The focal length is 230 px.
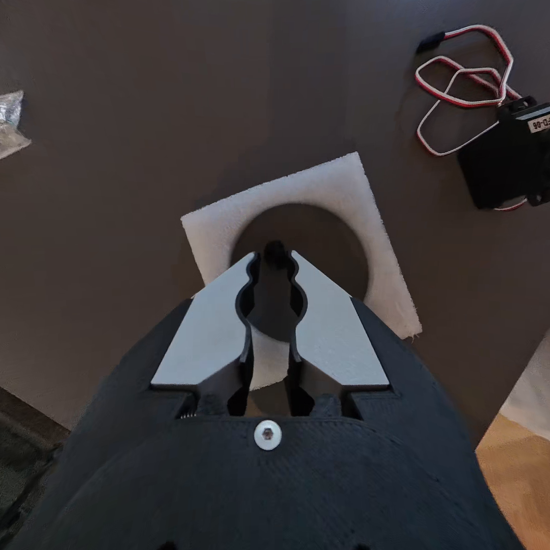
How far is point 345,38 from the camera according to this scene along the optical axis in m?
0.154

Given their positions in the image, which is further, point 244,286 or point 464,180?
point 464,180

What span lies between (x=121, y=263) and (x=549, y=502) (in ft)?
6.966

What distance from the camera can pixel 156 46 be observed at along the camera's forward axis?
0.518 ft

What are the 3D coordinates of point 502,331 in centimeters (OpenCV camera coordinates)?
(14.8, 3.7, 15.0)

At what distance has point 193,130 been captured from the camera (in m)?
0.158

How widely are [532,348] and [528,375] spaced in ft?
0.082

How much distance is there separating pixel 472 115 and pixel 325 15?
0.388 ft

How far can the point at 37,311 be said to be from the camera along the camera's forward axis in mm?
161

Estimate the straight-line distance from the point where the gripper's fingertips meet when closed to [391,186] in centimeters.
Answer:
9.0

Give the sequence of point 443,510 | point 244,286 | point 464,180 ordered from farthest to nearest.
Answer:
point 464,180 > point 244,286 > point 443,510

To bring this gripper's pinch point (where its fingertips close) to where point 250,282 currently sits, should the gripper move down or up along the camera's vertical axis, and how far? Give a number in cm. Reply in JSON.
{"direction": "down", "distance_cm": 1.8}

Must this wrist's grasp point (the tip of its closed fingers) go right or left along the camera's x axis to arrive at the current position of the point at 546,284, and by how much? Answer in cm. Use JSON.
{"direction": "right", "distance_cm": 17.7}

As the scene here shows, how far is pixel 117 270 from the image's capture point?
15.9 centimetres

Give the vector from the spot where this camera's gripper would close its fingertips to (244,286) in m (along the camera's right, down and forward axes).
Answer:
(-0.013, 0.019, -0.050)

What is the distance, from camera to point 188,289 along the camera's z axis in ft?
0.518

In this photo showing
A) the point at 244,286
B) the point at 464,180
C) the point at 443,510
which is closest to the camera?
the point at 443,510

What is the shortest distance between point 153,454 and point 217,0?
24.9 centimetres

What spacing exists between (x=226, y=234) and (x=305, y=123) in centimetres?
9.2

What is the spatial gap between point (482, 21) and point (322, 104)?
11.6cm

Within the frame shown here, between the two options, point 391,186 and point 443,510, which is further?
point 391,186

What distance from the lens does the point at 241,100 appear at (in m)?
0.157

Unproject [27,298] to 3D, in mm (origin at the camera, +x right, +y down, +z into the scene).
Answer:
(-173, 16, 161)

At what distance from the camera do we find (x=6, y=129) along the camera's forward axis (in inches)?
6.32

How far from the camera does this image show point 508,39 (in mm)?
150

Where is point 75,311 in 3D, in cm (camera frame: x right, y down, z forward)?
(-13.9, 2.5, 16.0)
